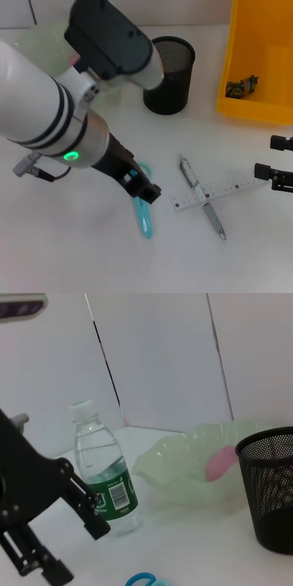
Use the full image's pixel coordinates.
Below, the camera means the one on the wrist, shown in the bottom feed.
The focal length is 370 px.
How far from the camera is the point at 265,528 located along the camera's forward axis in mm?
365

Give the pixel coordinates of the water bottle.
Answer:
(102,482)

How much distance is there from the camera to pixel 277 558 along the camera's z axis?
360 mm

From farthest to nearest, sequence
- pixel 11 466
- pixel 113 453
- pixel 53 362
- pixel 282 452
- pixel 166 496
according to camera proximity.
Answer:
pixel 53 362 → pixel 166 496 → pixel 113 453 → pixel 282 452 → pixel 11 466

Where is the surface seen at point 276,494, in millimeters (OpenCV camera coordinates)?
(121, 51, 344)

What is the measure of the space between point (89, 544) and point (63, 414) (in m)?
0.502

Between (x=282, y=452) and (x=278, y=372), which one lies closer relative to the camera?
(x=282, y=452)

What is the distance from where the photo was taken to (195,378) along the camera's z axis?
0.714 m

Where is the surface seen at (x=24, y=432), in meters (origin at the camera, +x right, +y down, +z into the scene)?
(-0.287, -0.017, 0.877)

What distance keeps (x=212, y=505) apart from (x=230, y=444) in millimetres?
141

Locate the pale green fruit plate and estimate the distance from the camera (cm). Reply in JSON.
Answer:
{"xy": [193, 470], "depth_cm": 58.7}

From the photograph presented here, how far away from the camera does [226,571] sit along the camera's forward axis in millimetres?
362

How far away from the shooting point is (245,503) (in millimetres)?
470

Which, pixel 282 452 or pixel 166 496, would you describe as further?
pixel 166 496

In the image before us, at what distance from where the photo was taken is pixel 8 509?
28.2 cm

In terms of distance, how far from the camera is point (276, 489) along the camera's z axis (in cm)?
34.2

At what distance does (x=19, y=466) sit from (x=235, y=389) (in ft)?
1.462

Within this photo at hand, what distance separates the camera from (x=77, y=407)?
439mm

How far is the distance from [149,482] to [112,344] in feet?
1.698
